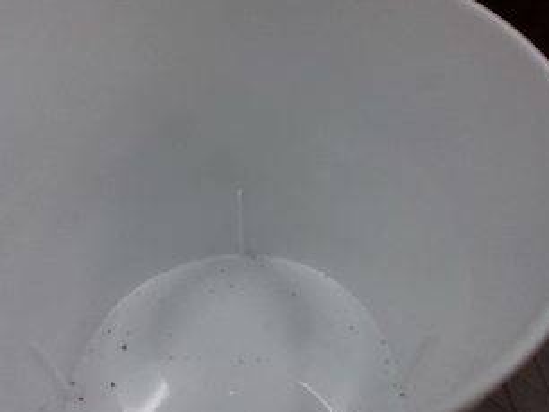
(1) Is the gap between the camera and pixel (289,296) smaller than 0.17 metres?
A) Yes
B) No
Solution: A
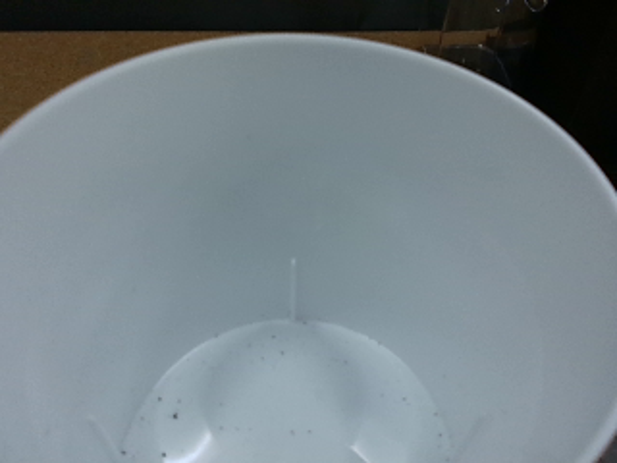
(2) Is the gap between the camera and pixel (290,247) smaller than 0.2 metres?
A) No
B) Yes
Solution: B
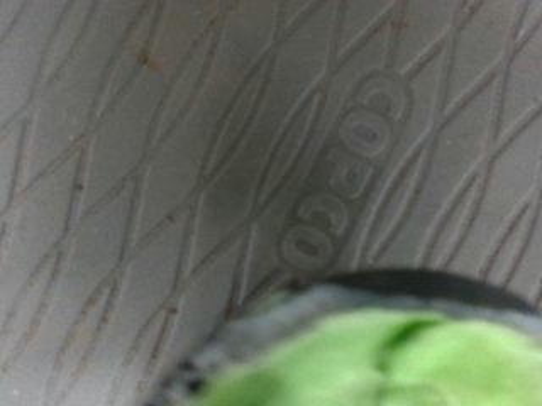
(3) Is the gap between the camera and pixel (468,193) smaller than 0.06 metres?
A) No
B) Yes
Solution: A
